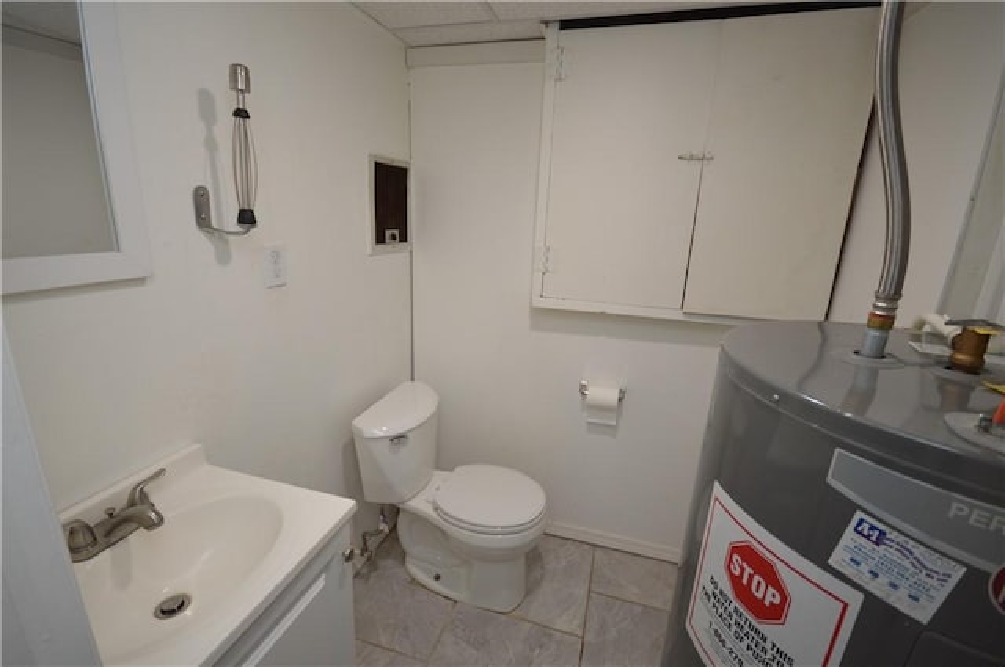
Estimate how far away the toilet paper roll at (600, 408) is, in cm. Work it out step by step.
Edges: (602, 384), (602, 425)
Real size ≈ 16.9 cm
Size in the image = 425 - 384 = 41 px
Focal length ≈ 440 px
Distance = focal length · real size / size in the image = 440 · 16.9 / 41 = 181.4 cm
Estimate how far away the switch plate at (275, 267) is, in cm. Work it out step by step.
Edges: (274, 245), (276, 287)
Real size ≈ 11.9 cm
Size in the image = √((276 - 274)² + (287 - 245)²) = 42 px
Distance = focal length · real size / size in the image = 440 · 11.9 / 42 = 124.7 cm
